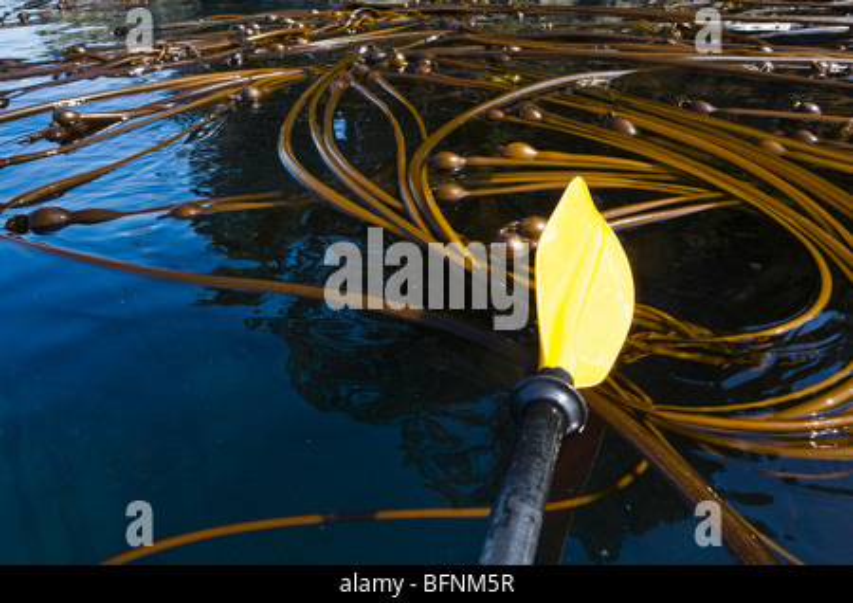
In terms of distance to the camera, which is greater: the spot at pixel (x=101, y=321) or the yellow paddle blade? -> spot at pixel (x=101, y=321)
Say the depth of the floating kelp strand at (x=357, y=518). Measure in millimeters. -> 1091
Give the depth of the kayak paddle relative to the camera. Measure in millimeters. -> 1184
